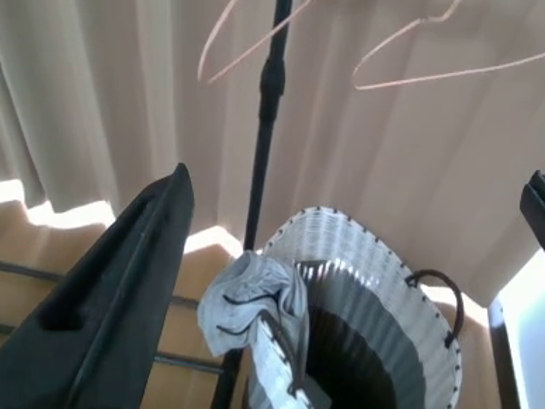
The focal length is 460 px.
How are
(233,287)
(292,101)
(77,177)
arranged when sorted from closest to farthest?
(233,287) < (292,101) < (77,177)

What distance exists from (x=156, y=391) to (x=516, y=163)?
3.268 feet

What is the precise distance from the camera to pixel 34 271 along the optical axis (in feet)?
3.995

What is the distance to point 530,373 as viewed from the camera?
1.089 meters

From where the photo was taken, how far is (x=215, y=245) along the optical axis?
51.65 inches

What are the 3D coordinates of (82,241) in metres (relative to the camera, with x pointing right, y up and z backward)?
(-0.506, -0.100, -1.300)

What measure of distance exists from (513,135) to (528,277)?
0.414m

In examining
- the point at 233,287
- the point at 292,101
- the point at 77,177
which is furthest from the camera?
the point at 77,177

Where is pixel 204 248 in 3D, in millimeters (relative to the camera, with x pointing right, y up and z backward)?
(-183, -122, -1303)

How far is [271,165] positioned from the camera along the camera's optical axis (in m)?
1.124

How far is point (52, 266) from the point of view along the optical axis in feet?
4.073

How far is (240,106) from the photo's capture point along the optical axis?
99.8 cm

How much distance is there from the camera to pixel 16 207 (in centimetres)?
133.4

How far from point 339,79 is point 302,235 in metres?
0.335

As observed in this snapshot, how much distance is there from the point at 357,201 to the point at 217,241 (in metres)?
0.411

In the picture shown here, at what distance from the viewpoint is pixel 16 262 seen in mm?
1238

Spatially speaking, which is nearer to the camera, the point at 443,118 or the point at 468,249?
the point at 443,118

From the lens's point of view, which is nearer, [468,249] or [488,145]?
[488,145]

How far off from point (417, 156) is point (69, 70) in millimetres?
785

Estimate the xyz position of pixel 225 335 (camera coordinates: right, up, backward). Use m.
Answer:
(-0.071, -0.208, -0.736)

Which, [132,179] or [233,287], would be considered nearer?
[233,287]

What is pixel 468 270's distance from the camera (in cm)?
137.2

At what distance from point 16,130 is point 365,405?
1.042 m
